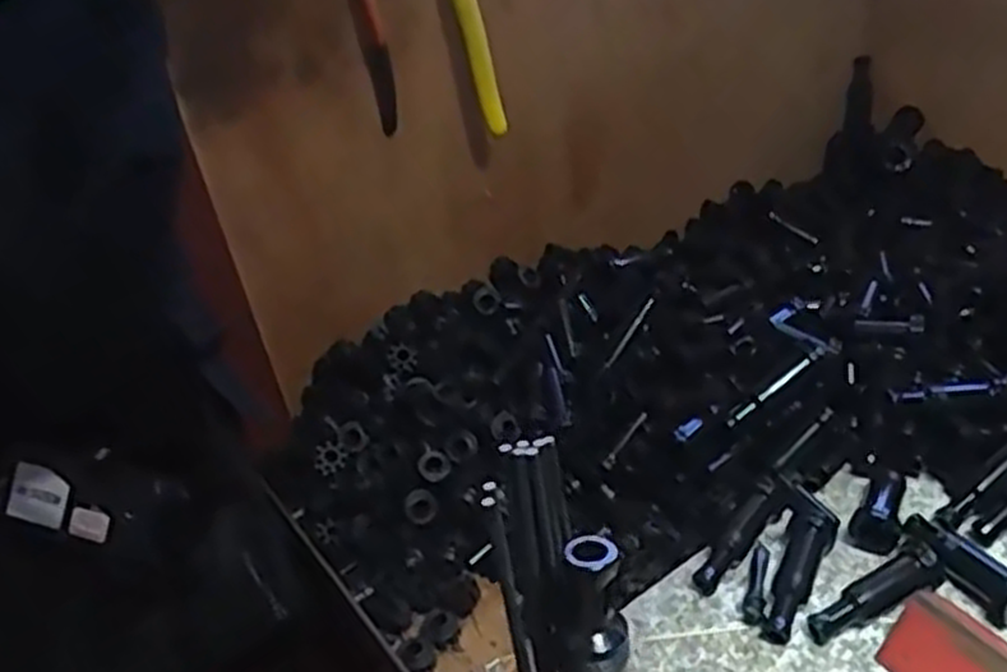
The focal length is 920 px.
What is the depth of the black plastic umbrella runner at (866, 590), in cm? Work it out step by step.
Edges: (807, 625), (938, 558)
Physical size ~ 6.7 cm
Size in the image = sqrt((938 - 807)**2 + (625 - 558)**2) = 147 px
Depth = focal length * physical size / size in the image = 920 * 6.7 / 147 = 41.9 cm
